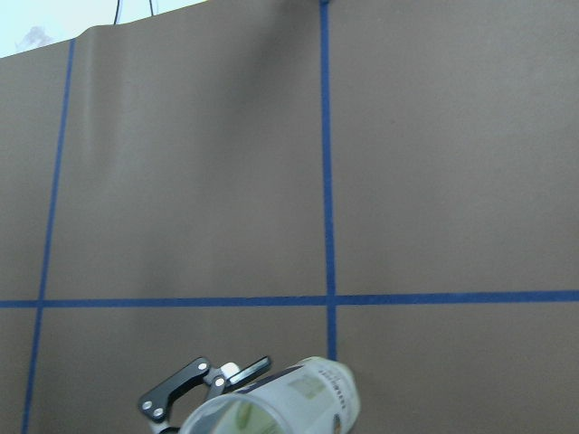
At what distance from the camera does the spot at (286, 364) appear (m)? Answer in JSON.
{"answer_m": 0.440}

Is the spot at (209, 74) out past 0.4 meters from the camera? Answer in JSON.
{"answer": true}

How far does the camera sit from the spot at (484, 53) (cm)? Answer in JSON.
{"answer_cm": 43.7}

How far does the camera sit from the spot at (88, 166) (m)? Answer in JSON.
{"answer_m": 0.581}

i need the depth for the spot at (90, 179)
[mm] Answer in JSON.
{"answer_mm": 575}

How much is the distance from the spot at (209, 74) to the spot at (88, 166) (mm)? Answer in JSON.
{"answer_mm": 214}

